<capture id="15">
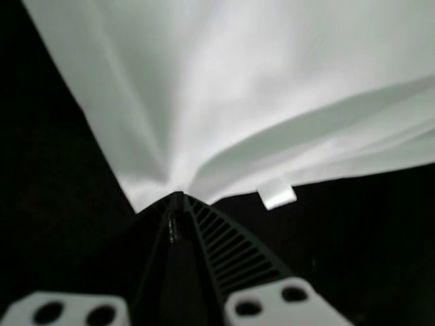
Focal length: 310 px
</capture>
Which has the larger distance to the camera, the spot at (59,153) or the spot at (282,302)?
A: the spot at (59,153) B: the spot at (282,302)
A: the spot at (59,153)
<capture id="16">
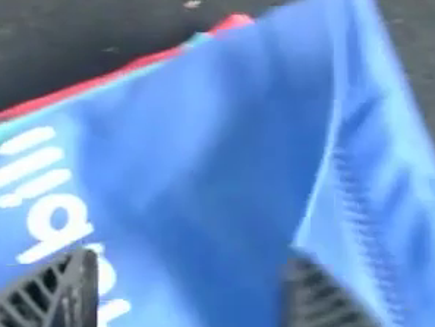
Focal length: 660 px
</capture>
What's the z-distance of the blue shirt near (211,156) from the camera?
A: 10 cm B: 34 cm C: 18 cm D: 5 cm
C: 18 cm
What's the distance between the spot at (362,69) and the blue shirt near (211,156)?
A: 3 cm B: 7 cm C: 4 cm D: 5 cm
D: 5 cm
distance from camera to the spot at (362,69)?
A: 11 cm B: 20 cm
B: 20 cm
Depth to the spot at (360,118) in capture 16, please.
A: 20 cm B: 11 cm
A: 20 cm
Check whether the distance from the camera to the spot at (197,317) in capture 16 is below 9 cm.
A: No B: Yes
A: No
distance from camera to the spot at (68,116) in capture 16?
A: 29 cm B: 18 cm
B: 18 cm
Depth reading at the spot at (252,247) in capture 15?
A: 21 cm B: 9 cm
B: 9 cm
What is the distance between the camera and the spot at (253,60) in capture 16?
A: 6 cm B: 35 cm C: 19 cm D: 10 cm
C: 19 cm
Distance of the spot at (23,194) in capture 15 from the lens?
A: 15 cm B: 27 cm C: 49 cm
A: 15 cm
